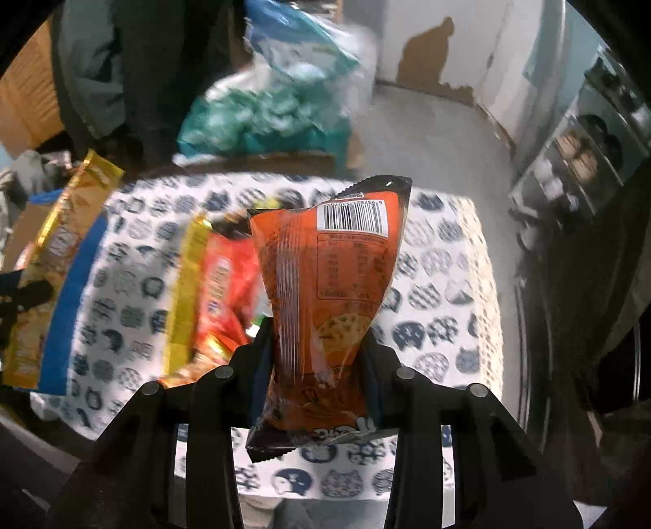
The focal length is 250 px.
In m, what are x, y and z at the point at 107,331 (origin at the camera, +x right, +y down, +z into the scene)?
(-0.289, 0.095, 0.251)

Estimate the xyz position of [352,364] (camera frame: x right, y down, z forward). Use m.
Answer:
(0.014, 0.040, 0.092)

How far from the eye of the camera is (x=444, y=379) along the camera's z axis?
243 millimetres

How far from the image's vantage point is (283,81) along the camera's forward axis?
13.68 inches

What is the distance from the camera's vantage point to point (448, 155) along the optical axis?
3.132ft

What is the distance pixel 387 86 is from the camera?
1222 millimetres

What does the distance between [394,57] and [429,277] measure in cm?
146.2

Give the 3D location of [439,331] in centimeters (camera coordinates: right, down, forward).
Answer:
(14.9, 8.3, 26.9)

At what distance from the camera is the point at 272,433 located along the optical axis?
8.2 cm

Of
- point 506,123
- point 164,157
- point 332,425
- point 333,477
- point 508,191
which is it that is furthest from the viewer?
point 506,123

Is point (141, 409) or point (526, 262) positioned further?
point (526, 262)

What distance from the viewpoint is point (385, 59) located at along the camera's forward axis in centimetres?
106.6

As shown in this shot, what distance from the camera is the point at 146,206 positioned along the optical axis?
13.13 inches

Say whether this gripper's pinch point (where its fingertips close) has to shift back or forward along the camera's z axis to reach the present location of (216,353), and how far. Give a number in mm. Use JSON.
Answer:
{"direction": "forward", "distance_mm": 83}

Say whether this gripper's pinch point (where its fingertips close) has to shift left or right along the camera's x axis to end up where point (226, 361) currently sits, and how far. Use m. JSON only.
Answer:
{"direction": "left", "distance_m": 0.085}

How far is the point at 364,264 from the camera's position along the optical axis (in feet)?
0.314

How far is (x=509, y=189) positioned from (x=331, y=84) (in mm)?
1062

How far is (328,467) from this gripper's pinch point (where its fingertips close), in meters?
0.189

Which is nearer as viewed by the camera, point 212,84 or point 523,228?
point 212,84

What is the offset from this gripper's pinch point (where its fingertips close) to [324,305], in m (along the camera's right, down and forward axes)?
(0.002, -0.021, -0.037)

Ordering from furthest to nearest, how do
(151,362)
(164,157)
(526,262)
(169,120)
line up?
(526,262) → (164,157) → (169,120) → (151,362)

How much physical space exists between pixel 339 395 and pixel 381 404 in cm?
2.4

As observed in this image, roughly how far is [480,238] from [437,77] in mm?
1481

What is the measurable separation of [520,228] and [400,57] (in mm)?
1145

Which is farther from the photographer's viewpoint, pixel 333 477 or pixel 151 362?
pixel 151 362

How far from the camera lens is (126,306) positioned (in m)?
0.273

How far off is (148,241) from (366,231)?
347 millimetres
